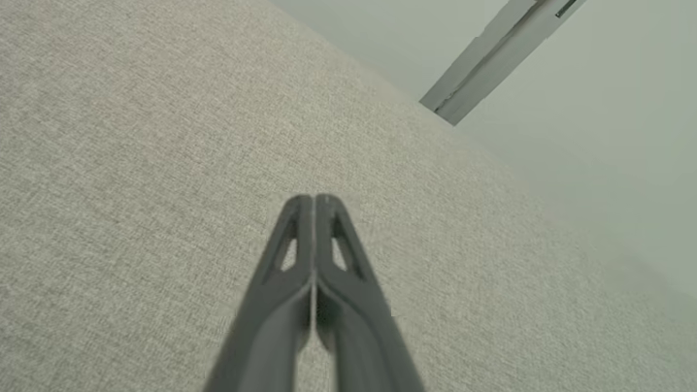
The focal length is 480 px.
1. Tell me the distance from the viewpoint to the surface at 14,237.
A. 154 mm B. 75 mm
A
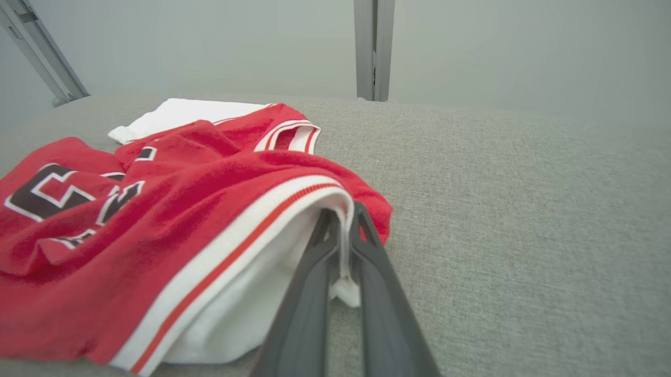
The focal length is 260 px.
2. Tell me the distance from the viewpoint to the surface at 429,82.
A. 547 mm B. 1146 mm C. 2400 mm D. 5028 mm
A
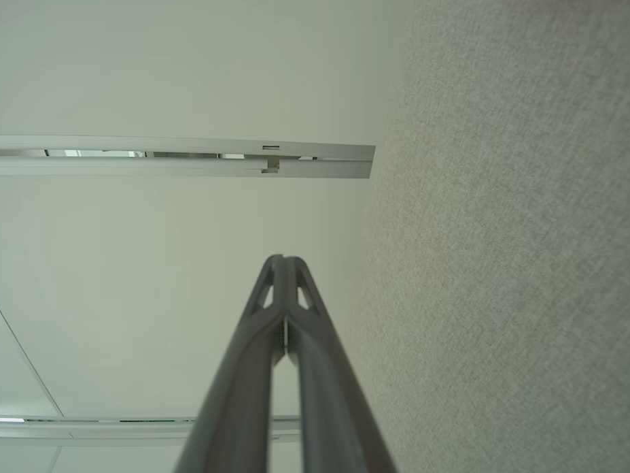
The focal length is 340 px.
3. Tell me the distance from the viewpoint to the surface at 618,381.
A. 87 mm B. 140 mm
B
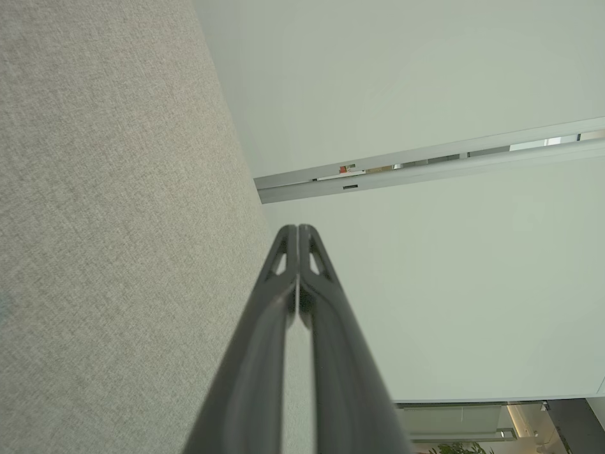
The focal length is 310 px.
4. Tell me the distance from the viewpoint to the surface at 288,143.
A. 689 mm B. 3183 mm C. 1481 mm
A
